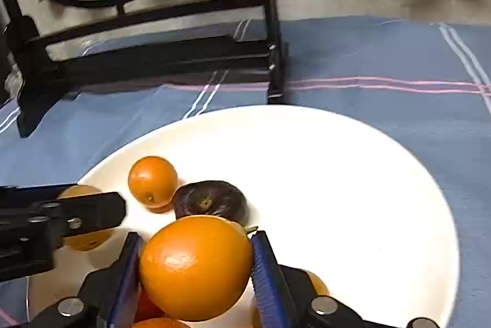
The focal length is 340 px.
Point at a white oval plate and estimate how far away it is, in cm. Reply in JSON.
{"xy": [344, 204], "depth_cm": 20.7}
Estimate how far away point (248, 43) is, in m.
0.351
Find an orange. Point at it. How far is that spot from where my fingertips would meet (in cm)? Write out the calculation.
Where the fingertips would meet: pixel (202, 248), depth ≈ 12.9 cm
Orange: pixel (196, 264), depth ≈ 10.2 cm
Forward = object depth − fingertip depth = 10.2 − 12.9 = -2.7 cm
Right of the fingertips ≈ -0.2 cm
Down from the fingertips ≈ -0.2 cm
Straight-line distance = √(forward² + right² + down²) = √((-2.7)² + (-0.2)² + (-0.2)²) = 2.7 cm
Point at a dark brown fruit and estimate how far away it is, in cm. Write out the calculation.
Pixel: (220, 199)
Edges: (174, 197), (246, 204)
Span in pixels = √((246 − 174)² + (204 − 197)²) = 72 px
Real span ≈ 4.7 cm
Depth = focal length × real span / span in pixels = 340 × 4.7 / 72 = 22.2 cm
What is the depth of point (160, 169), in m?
0.239
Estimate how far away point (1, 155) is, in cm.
39.6
